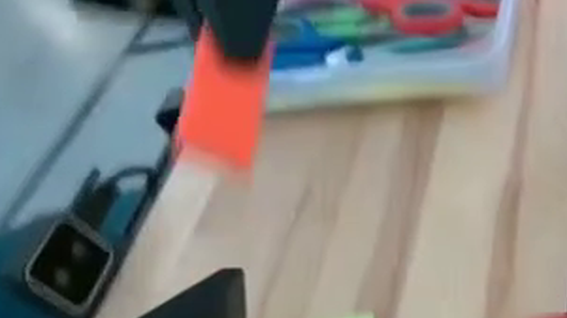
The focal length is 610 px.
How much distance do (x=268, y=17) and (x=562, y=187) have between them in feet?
0.546

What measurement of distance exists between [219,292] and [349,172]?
249 millimetres

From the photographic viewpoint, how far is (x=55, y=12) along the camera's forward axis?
326.5cm

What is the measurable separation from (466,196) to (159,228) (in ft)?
0.627

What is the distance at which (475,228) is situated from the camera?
10.80 inches

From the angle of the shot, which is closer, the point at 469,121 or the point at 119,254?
the point at 469,121

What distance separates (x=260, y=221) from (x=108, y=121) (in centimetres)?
199.7

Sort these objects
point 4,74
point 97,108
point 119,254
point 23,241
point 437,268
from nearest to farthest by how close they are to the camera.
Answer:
point 437,268 < point 23,241 < point 119,254 < point 97,108 < point 4,74

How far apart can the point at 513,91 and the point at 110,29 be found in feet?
8.779

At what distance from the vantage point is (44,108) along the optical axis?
2.554 meters

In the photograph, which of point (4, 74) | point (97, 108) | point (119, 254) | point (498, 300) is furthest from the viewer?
point (4, 74)

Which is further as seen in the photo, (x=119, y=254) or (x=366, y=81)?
(x=119, y=254)

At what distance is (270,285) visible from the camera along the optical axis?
31.0cm

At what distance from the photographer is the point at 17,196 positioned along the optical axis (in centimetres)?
217.5

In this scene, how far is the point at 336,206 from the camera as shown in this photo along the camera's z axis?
32.6cm

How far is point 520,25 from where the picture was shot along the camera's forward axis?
0.354 metres

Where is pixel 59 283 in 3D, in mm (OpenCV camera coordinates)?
(-120, 67, 339)

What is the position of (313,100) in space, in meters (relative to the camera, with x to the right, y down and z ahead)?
(0.020, -0.036, 0.380)

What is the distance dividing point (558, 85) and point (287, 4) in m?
0.230

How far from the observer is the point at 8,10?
360.3 cm

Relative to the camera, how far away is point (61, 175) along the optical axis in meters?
2.136

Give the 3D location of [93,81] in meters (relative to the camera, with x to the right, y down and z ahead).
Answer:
(-0.742, -0.301, 2.515)

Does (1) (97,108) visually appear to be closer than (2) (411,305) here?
No
